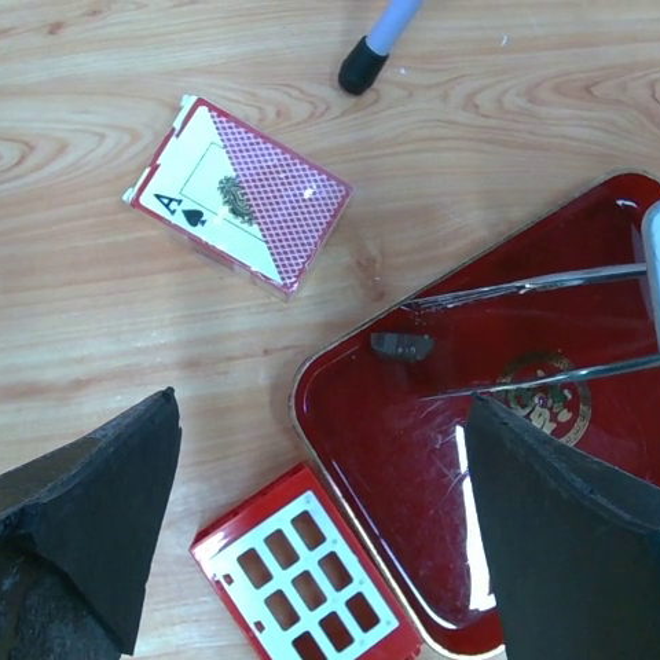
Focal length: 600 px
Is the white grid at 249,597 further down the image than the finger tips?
Yes.
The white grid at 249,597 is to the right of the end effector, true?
no
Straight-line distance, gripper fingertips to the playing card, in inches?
7 inches in a straight line.
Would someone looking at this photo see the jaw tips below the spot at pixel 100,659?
No.
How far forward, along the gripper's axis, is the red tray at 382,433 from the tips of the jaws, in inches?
Close to 3 inches.
